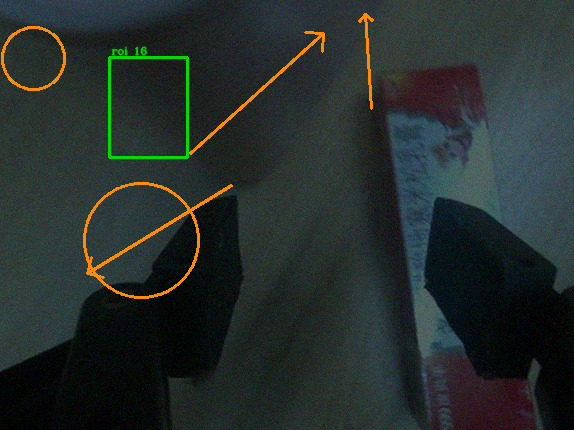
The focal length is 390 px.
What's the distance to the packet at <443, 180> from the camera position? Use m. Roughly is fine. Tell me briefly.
Roughly 0.15m from the viewpoint.
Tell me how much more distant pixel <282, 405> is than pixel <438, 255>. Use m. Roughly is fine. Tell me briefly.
0.07m, approximately.
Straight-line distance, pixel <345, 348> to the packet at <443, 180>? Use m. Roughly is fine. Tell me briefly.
~0.08m
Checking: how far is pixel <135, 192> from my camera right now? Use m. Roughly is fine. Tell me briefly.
Pixel <135, 192> sits about 0.18m away.
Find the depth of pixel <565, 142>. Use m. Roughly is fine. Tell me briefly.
It's about 0.17m away.
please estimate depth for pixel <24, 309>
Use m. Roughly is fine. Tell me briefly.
Approximately 0.17m.
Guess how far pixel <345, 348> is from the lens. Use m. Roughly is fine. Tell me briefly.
Around 0.17m.
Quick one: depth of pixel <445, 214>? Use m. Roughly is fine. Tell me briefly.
Close to 0.09m.
